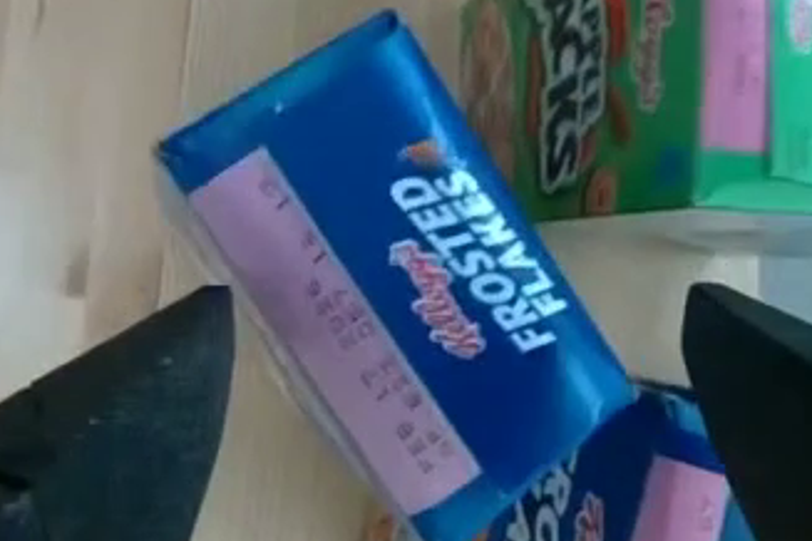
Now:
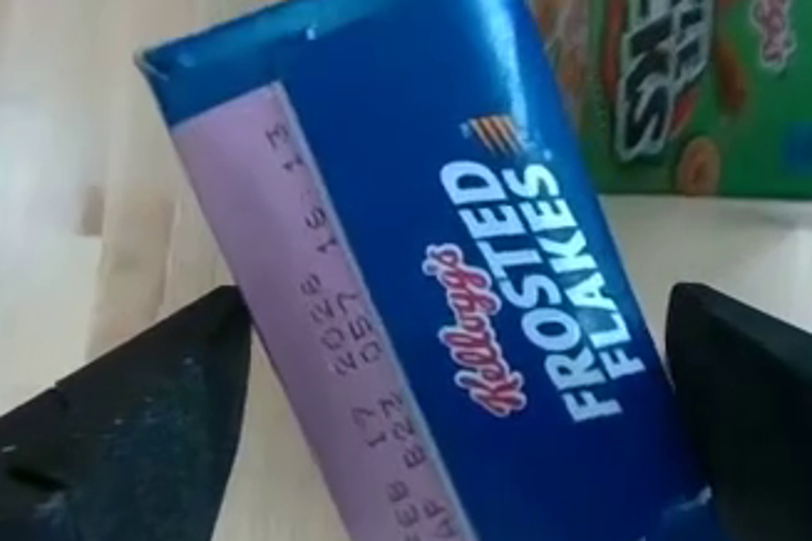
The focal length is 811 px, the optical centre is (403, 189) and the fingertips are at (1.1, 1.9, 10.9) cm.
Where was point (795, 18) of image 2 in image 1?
[662, 70]
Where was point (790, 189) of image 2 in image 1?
[664, 202]
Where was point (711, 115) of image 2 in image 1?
[608, 149]
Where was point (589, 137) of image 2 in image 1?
[520, 175]
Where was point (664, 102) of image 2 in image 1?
[574, 142]
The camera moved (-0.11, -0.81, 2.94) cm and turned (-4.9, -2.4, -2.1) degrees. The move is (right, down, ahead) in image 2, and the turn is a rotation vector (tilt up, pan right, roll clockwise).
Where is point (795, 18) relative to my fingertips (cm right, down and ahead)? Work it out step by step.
In image 1: (662, 70)
Lens distortion: small
Corrected for the turn = (662, 70) rotated by (4.9, 2.4, 2.1) degrees = (710, 6)
Parallax in x = 710 - 795 = -85 px
Pixels from centre = 710 - 403 = 307 px
Depth = (focal length * move right - pixels from centre * move ahead) / parallax = (811 * (-0.11) - 307 * 2.94) / (-85) = (-89.21 - 902.58) / (-85) = -991.79 / (-85) = 11.7 cm
Right of the camera = (x - centre x) * depth / focal length = (795 - 403) * 11.7 / 811 = 5.7 cm
Down from the camera = (y - centre y) * depth / focal length = (18 - 189) * 11.7 / 811 = -2.5 cm
Offset = (right, down, depth) - fingertips = (5.7, -2.5, 11.7) - (1.1, 1.9, 10.9) = (4.6, -4.4, 0.8) cm
Between the fingers? no
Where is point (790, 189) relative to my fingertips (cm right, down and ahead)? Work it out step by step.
In image 1: (664, 202)
Lens distortion: small
Corrected for the turn = (664, 202) rotated by (4.9, 2.4, 2.1) degrees = (703, 143)
Parallax in x = 703 - 790 = -87 px
Pixels from centre = 703 - 403 = 300 px
Depth = (focal length * move right - pixels from centre * move ahead) / parallax = (811 * (-0.11) - 300 * 2.94) / (-87) = (-89.21 - 882) / (-87) = -971.21 / (-87) = 11.2 cm
Right of the camera = (x - centre x) * depth / focal length = (790 - 403) * 11.2 / 811 = 5.3 cm
Down from the camera = (y - centre y) * depth / focal length = (189 - 189) * 11.2 / 811 = 0.0 cm
Offset = (right, down, depth) - fingertips = (5.3, 0.0, 11.2) - (1.1, 1.9, 10.9) = (4.2, -1.9, 0.3) cm
Between the fingers? maybe
